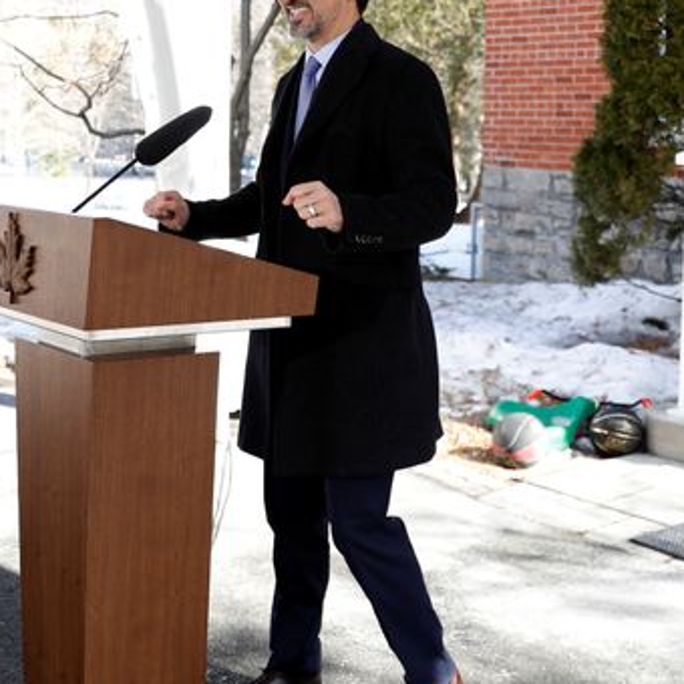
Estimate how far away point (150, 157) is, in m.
2.771
